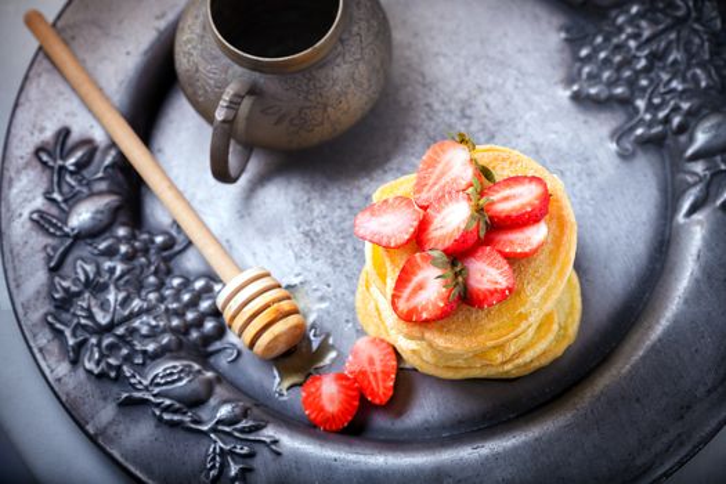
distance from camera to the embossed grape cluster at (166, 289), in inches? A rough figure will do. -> 20in.
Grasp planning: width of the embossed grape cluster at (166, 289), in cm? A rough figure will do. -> 3cm.
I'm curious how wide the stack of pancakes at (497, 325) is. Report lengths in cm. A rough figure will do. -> 8cm.
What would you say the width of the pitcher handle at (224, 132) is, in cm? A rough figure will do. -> 1cm.
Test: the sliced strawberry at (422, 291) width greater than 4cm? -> No.
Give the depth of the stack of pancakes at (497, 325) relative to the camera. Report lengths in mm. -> 461mm.
